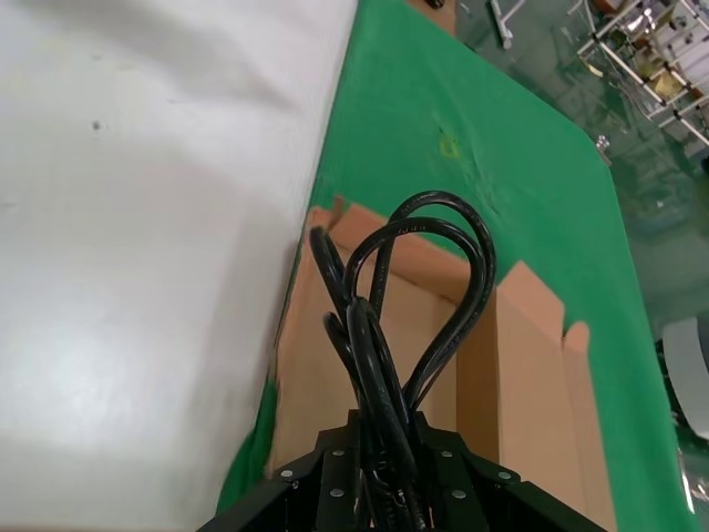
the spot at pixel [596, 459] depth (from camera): 49cm.
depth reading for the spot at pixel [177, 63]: 43cm.
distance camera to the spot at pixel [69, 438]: 26cm.
